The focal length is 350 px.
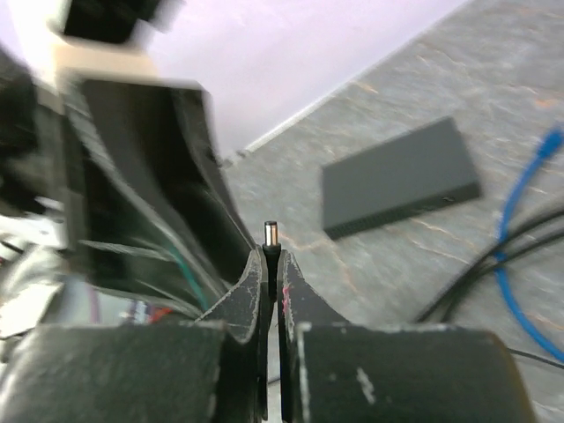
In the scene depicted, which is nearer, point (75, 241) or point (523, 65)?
point (75, 241)

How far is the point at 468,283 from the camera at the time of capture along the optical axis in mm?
280

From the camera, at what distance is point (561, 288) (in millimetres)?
247

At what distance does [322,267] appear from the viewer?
0.378 m

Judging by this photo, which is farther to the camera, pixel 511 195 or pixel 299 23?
pixel 299 23

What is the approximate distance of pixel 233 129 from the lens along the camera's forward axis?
68.4cm

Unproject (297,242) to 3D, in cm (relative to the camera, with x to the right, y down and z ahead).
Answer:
(2.1, 3.7, 42.1)

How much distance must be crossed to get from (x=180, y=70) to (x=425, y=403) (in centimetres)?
65.3

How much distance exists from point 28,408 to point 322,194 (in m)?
0.389

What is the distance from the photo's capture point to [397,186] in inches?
13.92

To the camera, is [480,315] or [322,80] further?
[322,80]

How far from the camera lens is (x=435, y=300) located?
0.949ft

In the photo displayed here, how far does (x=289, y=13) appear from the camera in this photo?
559 mm

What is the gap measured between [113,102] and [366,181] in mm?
286

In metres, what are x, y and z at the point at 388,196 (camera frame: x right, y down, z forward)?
(0.110, -0.017, 0.352)

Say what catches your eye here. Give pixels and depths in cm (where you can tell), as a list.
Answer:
- plug (553, 137): 30.4 cm
- thin black cable (271, 233)
- switch (401, 181): 35.5 cm
- bright-blue cable (503, 280)

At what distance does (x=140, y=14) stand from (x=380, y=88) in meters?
0.420

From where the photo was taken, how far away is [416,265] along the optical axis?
1.045 ft
